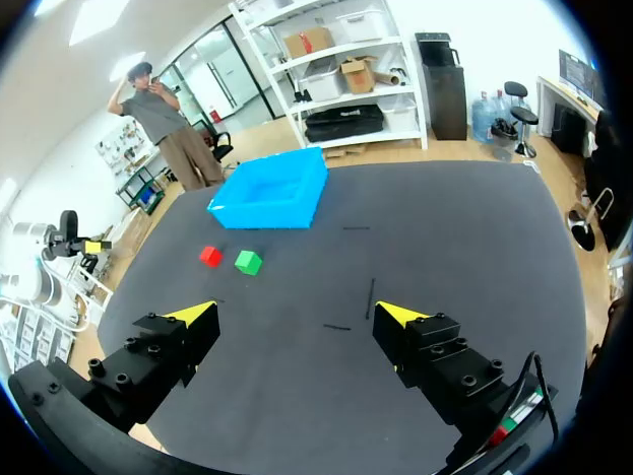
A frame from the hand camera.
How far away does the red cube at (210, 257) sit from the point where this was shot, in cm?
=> 39
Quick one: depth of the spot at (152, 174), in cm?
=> 322
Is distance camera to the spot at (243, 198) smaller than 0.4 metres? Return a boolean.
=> False
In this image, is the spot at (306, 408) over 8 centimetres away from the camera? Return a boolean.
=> True
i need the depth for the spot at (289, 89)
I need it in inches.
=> 108
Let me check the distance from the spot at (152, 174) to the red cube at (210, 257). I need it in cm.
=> 433
